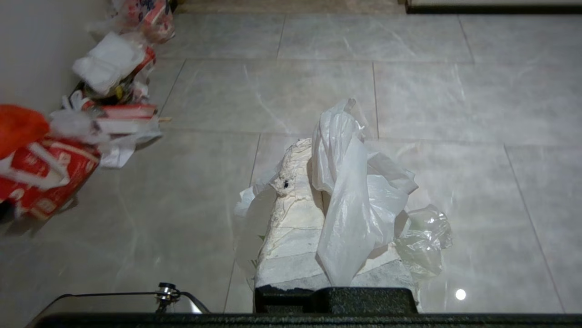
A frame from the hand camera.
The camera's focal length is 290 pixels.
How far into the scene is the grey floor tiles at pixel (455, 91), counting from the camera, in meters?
around 1.090 m
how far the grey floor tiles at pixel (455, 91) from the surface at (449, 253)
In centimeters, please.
around 63.2 cm
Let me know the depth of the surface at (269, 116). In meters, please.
around 1.077 m
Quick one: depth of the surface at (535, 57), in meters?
around 1.174 m
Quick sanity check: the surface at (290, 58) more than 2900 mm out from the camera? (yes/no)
no
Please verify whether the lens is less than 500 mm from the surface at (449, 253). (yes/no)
no
